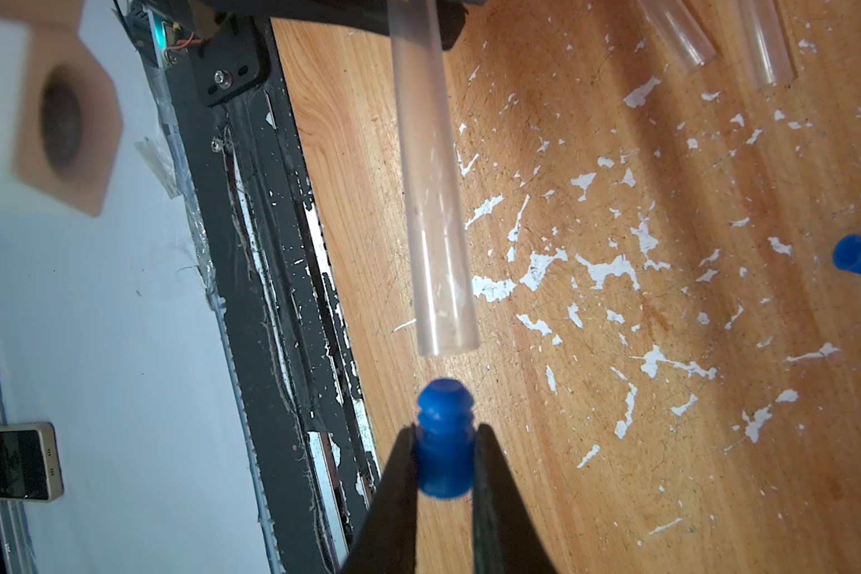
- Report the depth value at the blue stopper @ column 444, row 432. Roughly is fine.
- Estimated at 3in.
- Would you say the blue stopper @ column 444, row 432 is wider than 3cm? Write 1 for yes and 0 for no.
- 0
